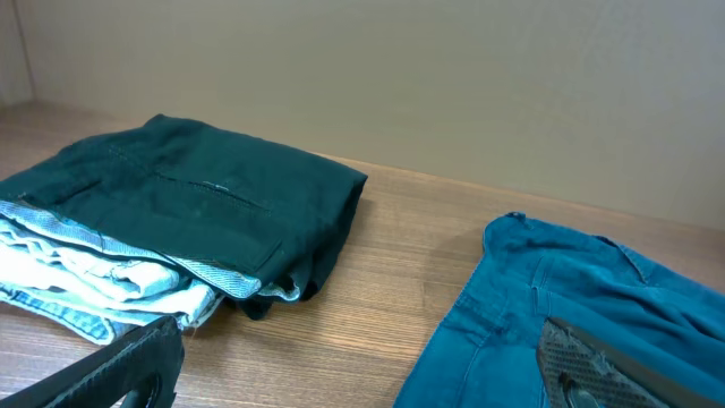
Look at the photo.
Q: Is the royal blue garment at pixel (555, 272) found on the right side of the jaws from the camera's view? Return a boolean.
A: true
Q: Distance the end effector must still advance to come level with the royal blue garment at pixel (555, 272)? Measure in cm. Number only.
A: 25.8
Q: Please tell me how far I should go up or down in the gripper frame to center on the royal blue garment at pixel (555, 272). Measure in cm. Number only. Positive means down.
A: 17.2
